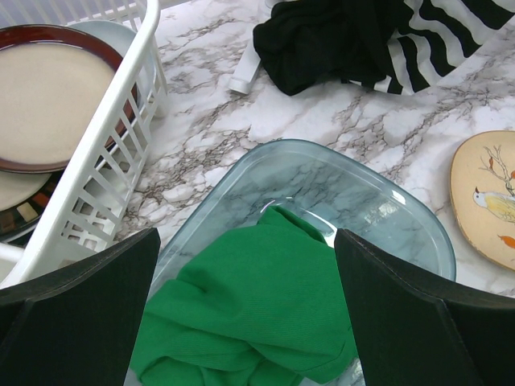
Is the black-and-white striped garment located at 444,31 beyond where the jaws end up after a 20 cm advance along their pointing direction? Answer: Yes.
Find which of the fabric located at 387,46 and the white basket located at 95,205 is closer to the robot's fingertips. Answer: The white basket.
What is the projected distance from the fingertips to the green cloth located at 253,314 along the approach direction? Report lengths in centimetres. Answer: 1.0 cm.
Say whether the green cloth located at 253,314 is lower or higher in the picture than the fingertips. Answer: Lower.
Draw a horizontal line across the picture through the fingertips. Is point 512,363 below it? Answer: Yes.
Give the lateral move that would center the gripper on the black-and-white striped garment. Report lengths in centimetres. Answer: Right: 22.6 cm.
